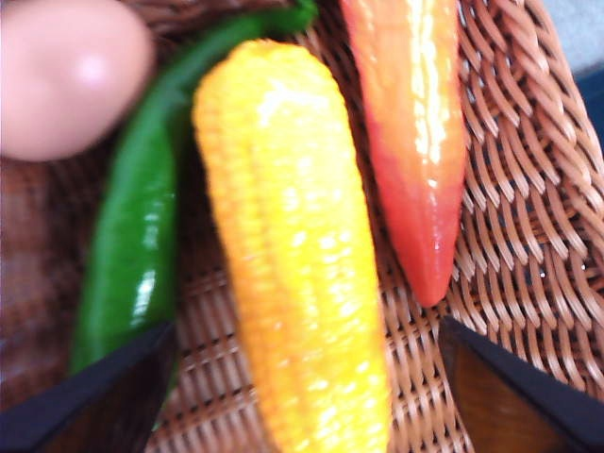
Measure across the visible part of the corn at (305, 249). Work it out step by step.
Real span ≈ 4.4 cm
Opposite edges: (228, 266), (370, 235)
Span in the image = √((370 − 228)² + (266 − 235)²) = 145 px
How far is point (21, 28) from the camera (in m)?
0.126
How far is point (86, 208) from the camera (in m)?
0.156
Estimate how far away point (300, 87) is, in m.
0.121
